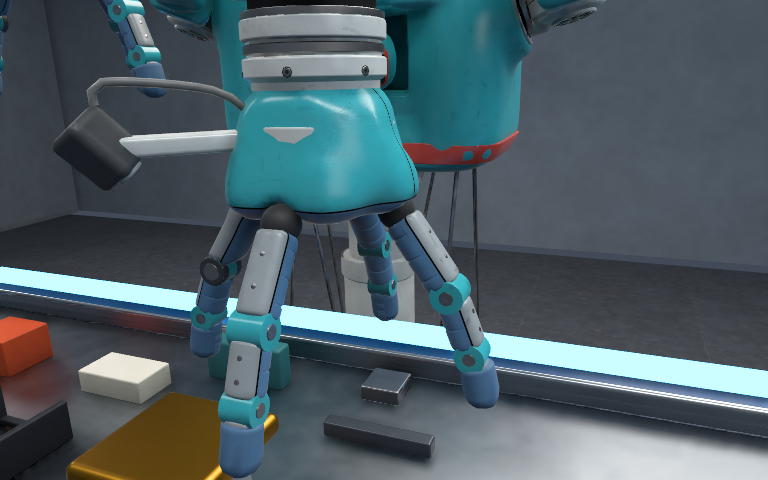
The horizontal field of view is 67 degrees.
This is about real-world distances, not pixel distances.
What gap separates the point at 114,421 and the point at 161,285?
3137 millimetres

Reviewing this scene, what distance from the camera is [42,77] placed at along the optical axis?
5.009 meters

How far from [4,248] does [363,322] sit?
182.45 inches

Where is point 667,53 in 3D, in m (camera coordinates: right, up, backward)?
(1.678, 1.104, -3.420)

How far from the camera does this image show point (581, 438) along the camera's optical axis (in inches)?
17.50

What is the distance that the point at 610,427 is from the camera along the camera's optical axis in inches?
18.01

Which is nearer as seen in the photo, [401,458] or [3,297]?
[401,458]

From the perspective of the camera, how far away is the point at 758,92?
3.306m

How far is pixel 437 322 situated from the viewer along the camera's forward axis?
9.237 feet

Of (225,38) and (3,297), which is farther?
(225,38)

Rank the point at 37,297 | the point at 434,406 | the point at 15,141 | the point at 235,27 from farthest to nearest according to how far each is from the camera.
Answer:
the point at 15,141, the point at 235,27, the point at 37,297, the point at 434,406

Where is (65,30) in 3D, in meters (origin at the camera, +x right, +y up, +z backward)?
(-2.768, 1.820, -5.021)

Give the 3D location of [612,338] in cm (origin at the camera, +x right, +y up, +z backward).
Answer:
(102.9, -44.4, -260.3)

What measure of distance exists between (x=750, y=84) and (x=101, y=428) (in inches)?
150.30

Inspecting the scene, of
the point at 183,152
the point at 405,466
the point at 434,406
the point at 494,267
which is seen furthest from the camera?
the point at 494,267

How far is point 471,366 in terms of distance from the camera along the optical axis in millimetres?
245

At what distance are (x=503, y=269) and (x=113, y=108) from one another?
3688 millimetres

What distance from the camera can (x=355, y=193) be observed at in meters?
0.218

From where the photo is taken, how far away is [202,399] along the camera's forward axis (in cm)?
38.8

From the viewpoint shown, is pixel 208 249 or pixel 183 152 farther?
pixel 208 249

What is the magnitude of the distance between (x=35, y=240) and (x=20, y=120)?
1130 mm

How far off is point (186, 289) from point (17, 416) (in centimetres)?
297.4

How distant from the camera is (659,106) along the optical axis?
3.507 m
